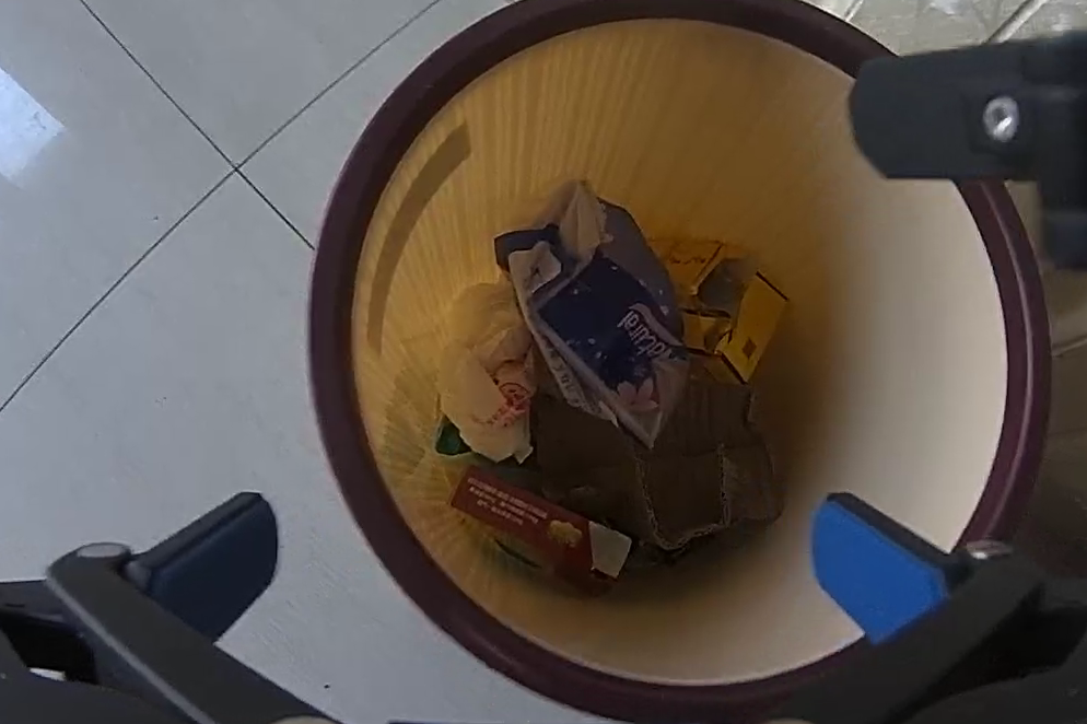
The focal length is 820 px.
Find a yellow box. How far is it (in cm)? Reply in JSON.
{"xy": [750, 329], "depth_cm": 40.3}
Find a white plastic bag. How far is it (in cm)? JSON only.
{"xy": [487, 388], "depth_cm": 37.7}
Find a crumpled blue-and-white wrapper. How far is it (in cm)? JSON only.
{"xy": [603, 323], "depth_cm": 37.4}
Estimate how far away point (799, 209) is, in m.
0.353
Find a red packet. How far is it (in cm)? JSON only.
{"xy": [526, 515], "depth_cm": 37.8}
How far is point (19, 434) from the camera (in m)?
0.453
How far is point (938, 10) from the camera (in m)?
0.275
